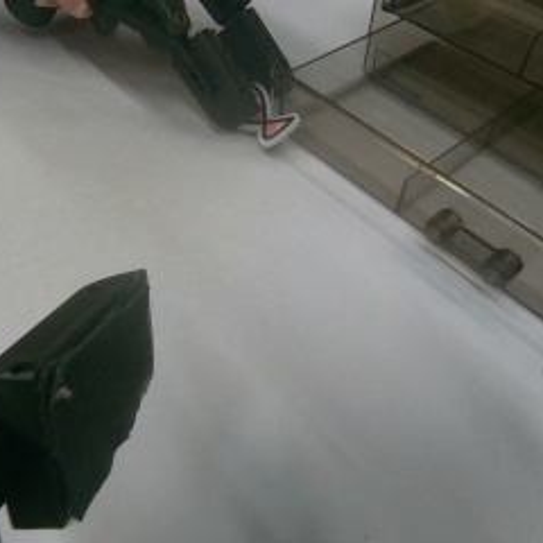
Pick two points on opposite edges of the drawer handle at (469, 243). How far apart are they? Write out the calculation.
Real size ≈ 3.5 cm
Endpoints: (432, 217), (513, 275)
Size in pixels = √((513 - 432)² + (275 - 217)²) = 100 px
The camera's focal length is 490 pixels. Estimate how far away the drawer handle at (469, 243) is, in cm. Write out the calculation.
Depth = focal length · real size / size in pixels = 490 · 3.5 / 100 = 17.1 cm
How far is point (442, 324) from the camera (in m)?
0.172
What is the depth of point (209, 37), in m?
0.204
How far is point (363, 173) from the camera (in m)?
0.206
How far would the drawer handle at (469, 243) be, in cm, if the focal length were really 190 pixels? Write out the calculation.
Depth = focal length · real size / size in pixels = 190 · 3.5 / 100 = 6.7 cm
